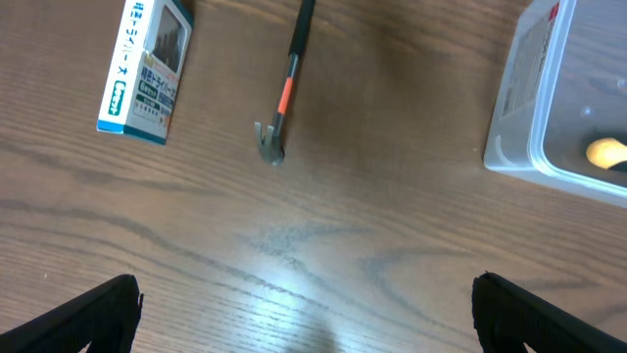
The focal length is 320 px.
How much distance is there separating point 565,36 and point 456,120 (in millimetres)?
113

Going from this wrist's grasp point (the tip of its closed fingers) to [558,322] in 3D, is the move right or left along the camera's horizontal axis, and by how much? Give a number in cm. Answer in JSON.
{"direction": "right", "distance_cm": 4.9}

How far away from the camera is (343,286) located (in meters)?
0.30

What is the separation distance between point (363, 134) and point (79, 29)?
0.31 metres

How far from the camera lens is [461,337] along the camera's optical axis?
0.978 feet

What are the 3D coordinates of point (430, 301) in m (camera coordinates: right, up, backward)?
(0.109, -0.118, -0.301)

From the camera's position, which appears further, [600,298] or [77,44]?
[77,44]

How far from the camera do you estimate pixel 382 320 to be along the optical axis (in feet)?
0.99

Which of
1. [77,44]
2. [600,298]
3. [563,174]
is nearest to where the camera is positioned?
[563,174]

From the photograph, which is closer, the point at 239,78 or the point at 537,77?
the point at 537,77

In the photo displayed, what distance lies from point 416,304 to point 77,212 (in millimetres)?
346

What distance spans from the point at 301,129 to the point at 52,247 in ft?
0.90

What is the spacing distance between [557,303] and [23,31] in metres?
0.60

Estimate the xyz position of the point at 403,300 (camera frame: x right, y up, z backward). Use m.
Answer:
(0.083, -0.117, -0.302)

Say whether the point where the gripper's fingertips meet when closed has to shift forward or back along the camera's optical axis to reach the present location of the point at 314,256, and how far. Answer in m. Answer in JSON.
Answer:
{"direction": "forward", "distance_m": 0.211}

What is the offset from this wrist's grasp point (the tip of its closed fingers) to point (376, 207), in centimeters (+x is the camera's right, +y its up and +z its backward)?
(6.0, 0.5, -21.2)

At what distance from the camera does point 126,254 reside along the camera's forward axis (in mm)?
312

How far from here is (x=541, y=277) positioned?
298 millimetres

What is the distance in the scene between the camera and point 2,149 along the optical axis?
1.057 feet

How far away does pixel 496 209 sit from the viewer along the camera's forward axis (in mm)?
304

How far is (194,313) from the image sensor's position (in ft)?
1.01

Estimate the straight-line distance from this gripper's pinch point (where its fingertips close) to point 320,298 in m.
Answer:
0.23

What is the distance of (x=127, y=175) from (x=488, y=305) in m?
0.33

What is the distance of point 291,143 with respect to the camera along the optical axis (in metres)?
0.31

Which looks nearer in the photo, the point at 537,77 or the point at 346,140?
the point at 537,77

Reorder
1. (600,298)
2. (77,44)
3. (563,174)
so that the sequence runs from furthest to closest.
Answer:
1. (77,44)
2. (600,298)
3. (563,174)

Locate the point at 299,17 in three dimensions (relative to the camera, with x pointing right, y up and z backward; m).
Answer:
(-0.016, 0.159, -0.315)
